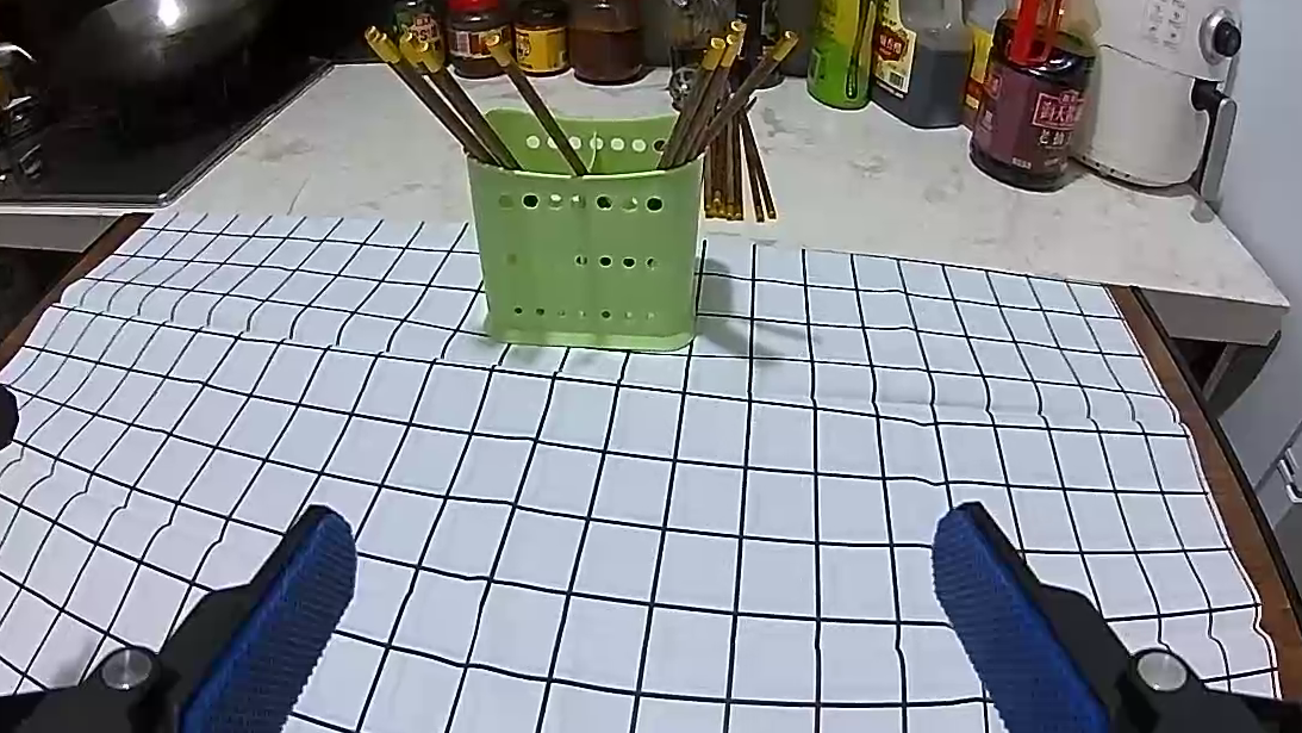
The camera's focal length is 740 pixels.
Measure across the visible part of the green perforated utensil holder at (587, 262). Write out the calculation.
Physical span ≈ 14.8 cm
Opposite edges: (578, 345), (587, 120)
Span in the image = √((587 − 578)² + (345 − 120)²) = 225 px
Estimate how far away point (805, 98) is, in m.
0.855
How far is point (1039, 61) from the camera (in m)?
0.615
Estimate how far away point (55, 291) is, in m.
0.517
